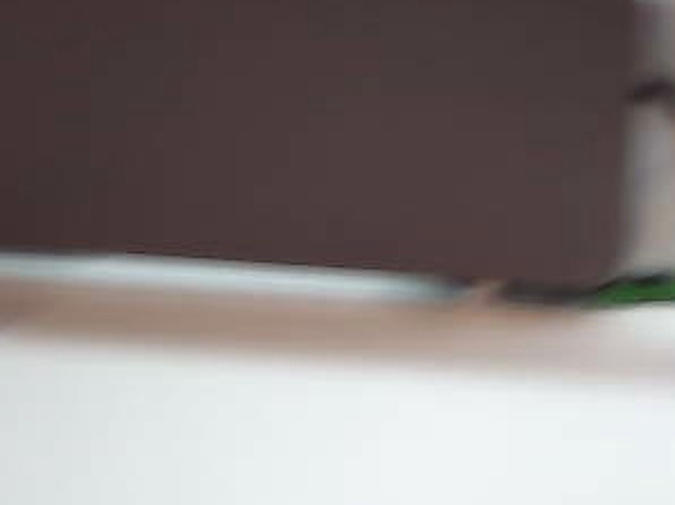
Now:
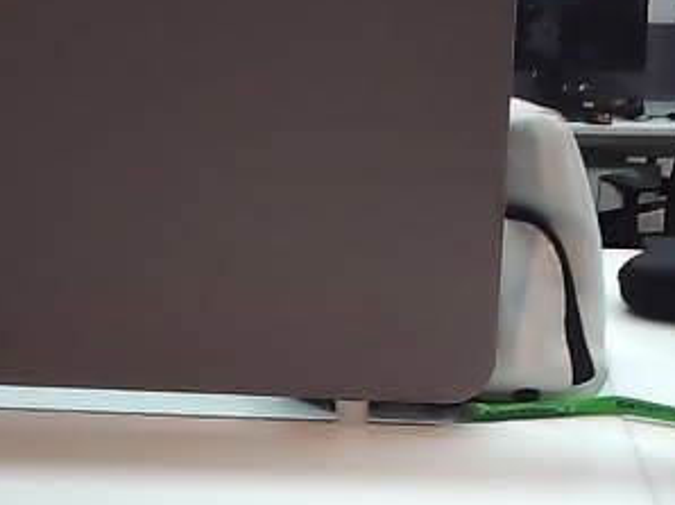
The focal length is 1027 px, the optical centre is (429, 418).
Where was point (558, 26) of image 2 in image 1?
out of view
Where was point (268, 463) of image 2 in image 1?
[403, 348]
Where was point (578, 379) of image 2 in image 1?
out of view
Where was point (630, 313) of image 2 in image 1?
out of view
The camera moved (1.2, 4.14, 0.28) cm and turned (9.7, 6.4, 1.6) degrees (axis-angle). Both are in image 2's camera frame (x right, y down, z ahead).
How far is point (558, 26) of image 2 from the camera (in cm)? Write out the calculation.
Same point in image 1: out of view, so can't triangulate
Estimated depth ≈ 385.9 cm
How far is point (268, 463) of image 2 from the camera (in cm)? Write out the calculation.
Same point in image 1: (403, 348)
Lens distortion: small
Corrected for the turn = (403, 348) rotated by (-9.7, -6.4, -1.6) degrees = (287, 525)
Parallax in y = 525 − 463 = 62 px
Pixels from centre = 525 − 418 = 107 px
Depth = (focal length × move down − pixels from centre × move ahead) / parallax = (1027 × 4.14 − 107 × 0.28) / 62 = (4251.78 − 29.96) / 62 = 4221.82 / 62 = 68.1 cm
